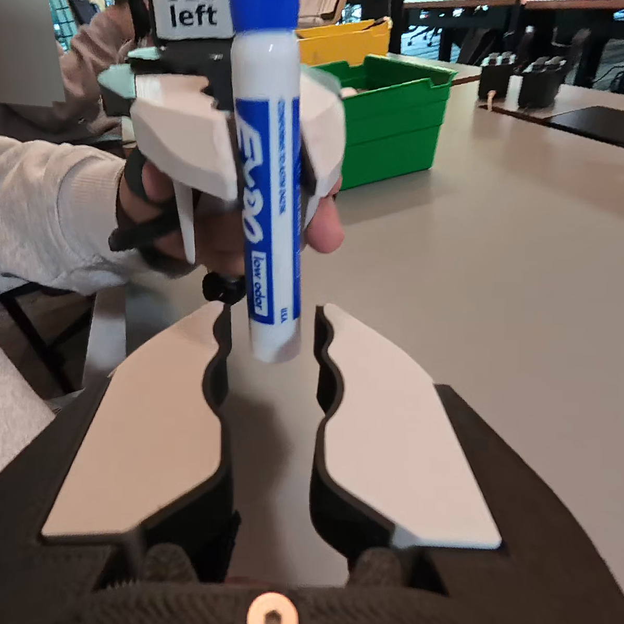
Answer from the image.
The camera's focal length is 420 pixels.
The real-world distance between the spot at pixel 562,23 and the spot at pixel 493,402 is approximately 231.1 centimeters.
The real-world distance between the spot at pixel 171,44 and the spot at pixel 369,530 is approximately 22.8 centimeters.
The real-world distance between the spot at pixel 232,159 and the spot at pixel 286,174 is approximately 1.5 centimeters.
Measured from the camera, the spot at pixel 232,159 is 11.1 centimeters away.
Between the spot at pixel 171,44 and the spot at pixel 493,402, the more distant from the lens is the spot at pixel 493,402.
